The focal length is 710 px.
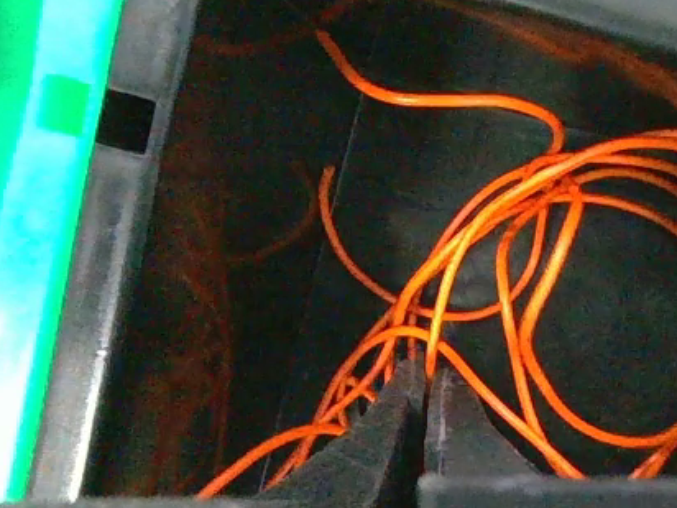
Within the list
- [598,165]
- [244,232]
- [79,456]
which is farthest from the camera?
[598,165]

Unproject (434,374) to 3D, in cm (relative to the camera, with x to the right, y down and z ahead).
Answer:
(1.9, 2.3, 13.4)

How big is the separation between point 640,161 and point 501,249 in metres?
0.034

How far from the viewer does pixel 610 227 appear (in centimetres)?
15.1

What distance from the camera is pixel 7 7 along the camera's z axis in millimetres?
187

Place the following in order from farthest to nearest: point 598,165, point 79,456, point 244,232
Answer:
point 598,165, point 244,232, point 79,456

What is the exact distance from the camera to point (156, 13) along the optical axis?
0.306ft

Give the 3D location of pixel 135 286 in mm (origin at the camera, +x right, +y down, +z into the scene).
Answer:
(-25, 4, 97)

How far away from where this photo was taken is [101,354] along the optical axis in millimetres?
98

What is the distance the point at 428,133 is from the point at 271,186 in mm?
46

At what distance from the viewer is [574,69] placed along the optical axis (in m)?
0.100

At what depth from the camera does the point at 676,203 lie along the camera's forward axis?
14.6 cm

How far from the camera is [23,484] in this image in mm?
101

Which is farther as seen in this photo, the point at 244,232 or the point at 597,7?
the point at 244,232

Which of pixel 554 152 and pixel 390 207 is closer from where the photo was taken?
pixel 554 152

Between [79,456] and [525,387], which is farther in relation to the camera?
[525,387]

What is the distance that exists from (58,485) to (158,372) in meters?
0.019

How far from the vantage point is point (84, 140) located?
9.7 centimetres

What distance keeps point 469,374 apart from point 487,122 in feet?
0.183

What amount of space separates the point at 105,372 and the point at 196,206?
1.01 inches

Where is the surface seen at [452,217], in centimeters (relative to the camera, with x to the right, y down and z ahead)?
(2.6, -0.8, 16.0)

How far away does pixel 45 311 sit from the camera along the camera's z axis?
0.325 feet
